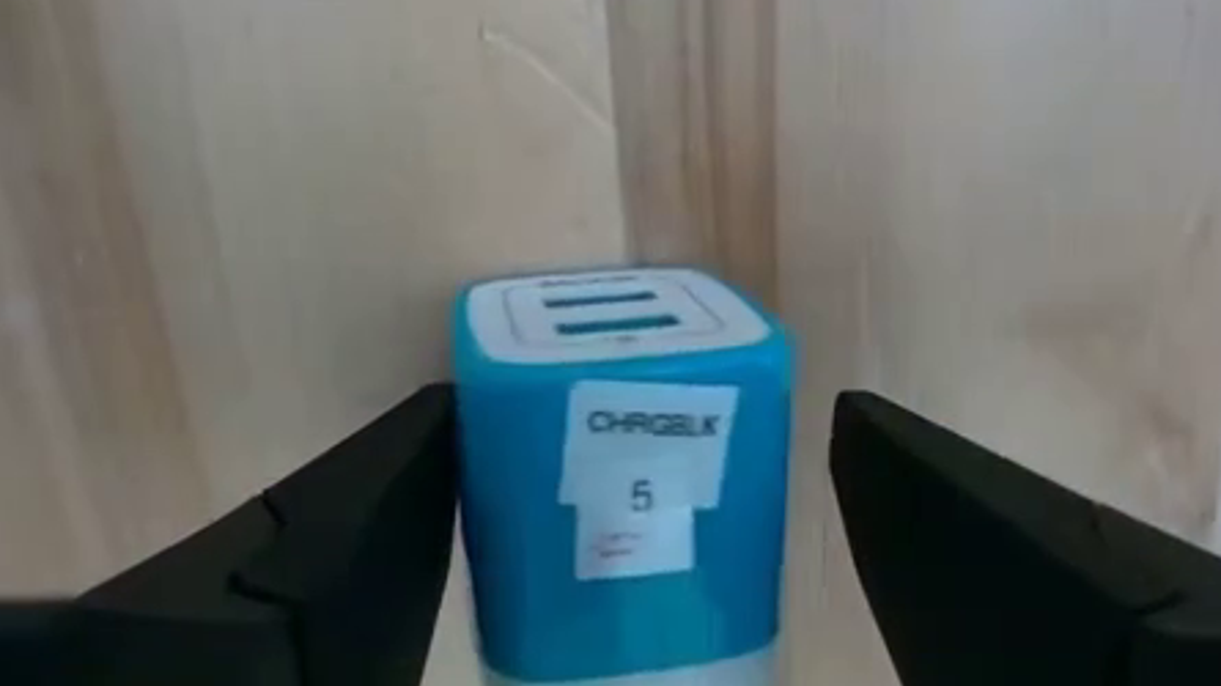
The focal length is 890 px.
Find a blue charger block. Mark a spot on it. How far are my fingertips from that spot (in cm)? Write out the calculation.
Where the fingertips would meet: pixel (650, 425), depth ≈ 10.9 cm
Blue charger block: pixel (624, 363), depth ≈ 7.9 cm
Ahead = object depth - fingertip depth = 7.9 - 10.9 = -3.0 cm
Right of the fingertips ≈ -0.5 cm
Down from the fingertips ≈ -1.1 cm
Total distance = √(ahead² + right² + down²) = √((-3.0)² + (-0.5)² + (-1.1)²) = 3.2 cm
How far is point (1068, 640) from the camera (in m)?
0.064
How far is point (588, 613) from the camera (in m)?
0.083
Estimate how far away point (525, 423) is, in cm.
7.9
